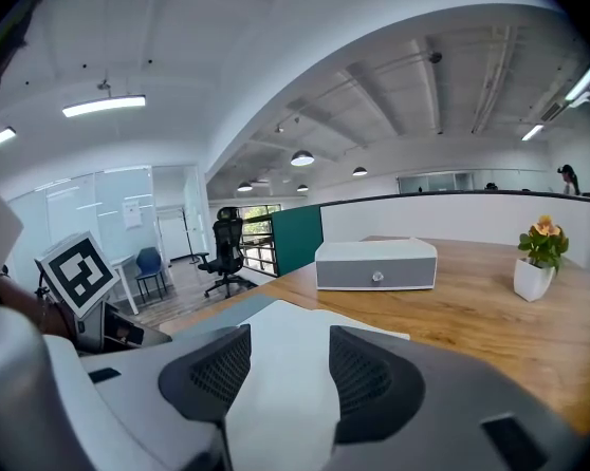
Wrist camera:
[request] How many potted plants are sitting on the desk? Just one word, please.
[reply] One
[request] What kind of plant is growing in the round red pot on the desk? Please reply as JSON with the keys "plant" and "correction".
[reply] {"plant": "a small plant with orange-yellow flowers and green leaves", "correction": "the pot is white, not red"}
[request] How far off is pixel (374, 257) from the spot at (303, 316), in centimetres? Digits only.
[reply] 17
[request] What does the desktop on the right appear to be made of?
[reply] It looks like wood, with a visible light brown grain.
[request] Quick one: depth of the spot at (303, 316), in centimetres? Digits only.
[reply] 23
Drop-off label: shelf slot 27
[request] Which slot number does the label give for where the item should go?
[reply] Shelf slot 27
